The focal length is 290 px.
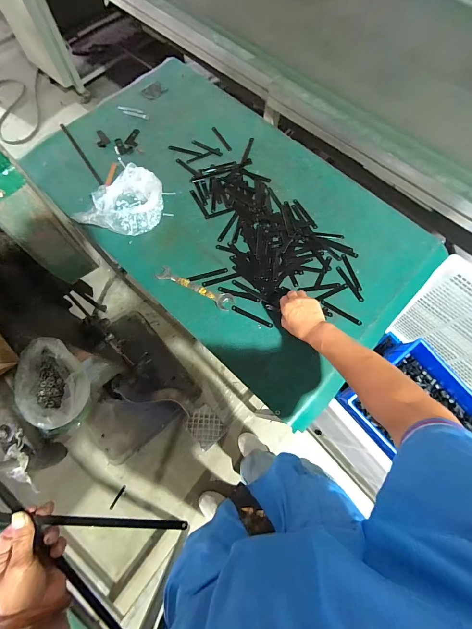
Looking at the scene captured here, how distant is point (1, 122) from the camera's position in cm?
199.6

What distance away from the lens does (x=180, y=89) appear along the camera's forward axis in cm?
91.6

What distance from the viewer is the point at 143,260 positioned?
0.705 meters

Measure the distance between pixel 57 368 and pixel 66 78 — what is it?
7.579ft

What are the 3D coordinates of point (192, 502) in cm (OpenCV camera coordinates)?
(-19.1, 83.9, 129.5)

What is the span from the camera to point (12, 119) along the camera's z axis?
2032mm

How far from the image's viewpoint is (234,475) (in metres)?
1.323

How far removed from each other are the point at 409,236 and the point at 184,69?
0.872 m

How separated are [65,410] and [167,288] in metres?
0.321

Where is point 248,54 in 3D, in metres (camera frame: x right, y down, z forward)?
(0.044, -0.887, 0.995)

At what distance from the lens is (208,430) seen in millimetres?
1263

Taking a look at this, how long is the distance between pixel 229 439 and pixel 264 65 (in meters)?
1.466

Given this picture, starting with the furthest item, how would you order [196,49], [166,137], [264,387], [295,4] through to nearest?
[295,4]
[196,49]
[166,137]
[264,387]

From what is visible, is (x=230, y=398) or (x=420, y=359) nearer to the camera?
(x=420, y=359)

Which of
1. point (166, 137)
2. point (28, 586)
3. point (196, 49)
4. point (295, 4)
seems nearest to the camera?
point (28, 586)

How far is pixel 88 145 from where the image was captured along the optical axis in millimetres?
838

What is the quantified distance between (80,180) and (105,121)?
227mm

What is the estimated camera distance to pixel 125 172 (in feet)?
2.401

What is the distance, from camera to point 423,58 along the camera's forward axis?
4.008 feet

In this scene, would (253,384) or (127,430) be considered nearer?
(253,384)

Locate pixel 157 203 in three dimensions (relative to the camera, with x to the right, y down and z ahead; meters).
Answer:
(-0.201, -0.284, 0.746)

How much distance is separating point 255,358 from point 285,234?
32.9 centimetres
